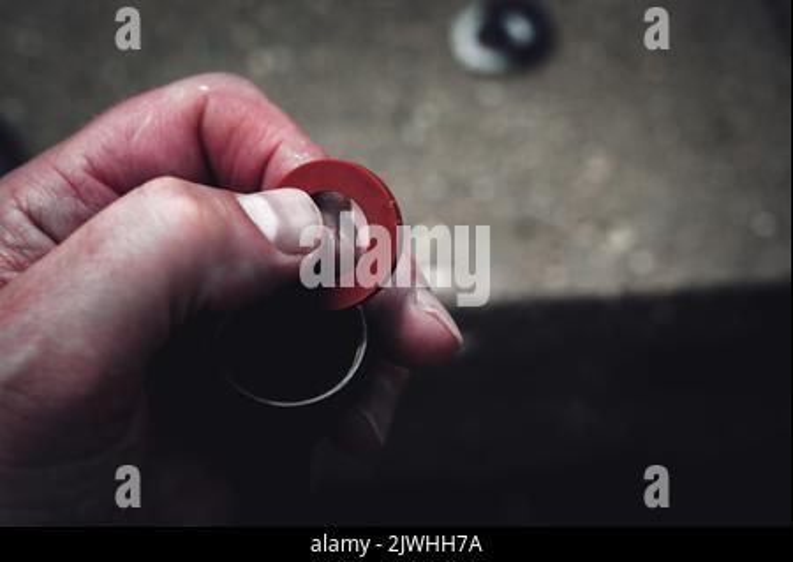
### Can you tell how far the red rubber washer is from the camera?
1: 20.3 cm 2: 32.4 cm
1

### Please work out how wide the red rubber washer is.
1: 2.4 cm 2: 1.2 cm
1

